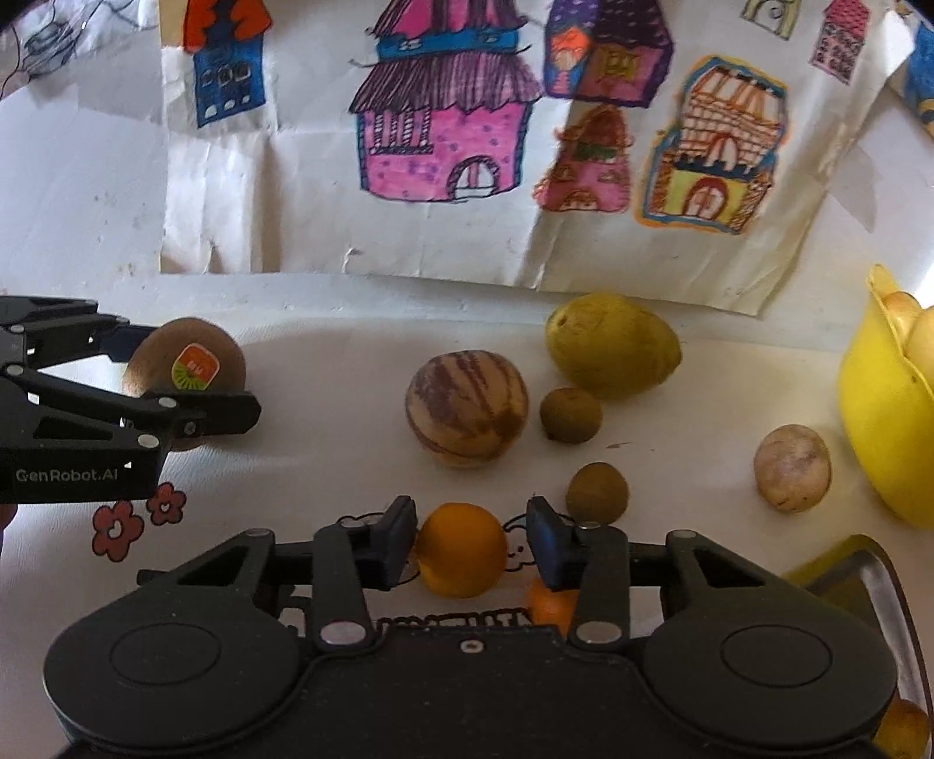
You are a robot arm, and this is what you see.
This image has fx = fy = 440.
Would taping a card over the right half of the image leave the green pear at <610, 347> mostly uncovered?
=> No
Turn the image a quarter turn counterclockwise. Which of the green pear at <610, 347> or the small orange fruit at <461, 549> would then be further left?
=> The green pear
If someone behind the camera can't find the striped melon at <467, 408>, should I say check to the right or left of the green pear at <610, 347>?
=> Left
